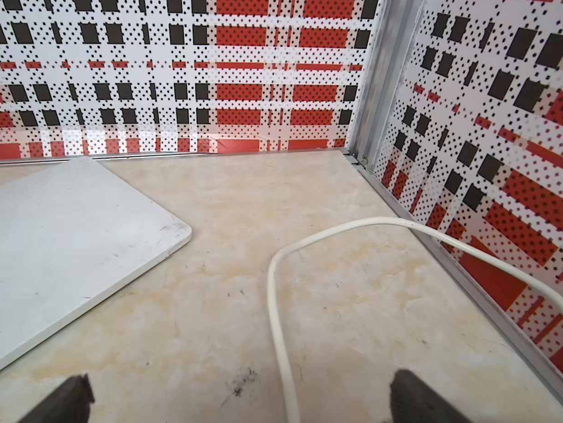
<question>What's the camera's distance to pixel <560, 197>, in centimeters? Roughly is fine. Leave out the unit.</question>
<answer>30</answer>
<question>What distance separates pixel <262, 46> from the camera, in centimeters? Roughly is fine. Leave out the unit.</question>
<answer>44</answer>
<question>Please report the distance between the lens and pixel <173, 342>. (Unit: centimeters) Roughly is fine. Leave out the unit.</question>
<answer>21</answer>
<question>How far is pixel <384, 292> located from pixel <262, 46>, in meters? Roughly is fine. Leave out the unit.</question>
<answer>0.34</answer>
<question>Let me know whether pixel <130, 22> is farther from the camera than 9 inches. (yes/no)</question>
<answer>yes</answer>
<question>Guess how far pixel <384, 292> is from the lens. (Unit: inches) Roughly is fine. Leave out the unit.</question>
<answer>11</answer>
